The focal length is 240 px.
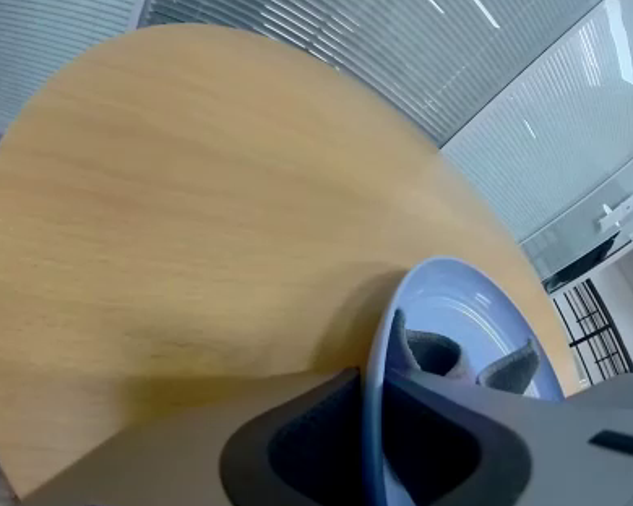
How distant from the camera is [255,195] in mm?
163

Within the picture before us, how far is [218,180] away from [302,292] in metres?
0.089

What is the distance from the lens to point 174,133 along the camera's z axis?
0.509 feet

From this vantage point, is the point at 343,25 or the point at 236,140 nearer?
the point at 236,140

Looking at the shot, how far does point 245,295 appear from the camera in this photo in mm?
122

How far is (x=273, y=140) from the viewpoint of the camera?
0.693ft

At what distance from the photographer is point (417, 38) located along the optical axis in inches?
20.52

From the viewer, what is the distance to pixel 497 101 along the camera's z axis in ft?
2.061

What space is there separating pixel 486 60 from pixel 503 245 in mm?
616

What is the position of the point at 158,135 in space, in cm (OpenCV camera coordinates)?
(-10.9, -7.7, 14.7)

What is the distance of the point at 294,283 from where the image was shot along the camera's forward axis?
0.141 meters

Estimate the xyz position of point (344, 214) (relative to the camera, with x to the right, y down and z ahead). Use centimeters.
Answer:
(2.3, -3.2, 20.2)

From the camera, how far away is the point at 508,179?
90.0 cm

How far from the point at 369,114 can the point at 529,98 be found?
2.430ft

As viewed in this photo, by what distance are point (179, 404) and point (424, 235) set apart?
261 millimetres

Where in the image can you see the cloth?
[450,357]

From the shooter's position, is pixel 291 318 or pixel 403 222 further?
pixel 403 222

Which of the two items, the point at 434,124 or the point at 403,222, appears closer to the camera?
the point at 403,222
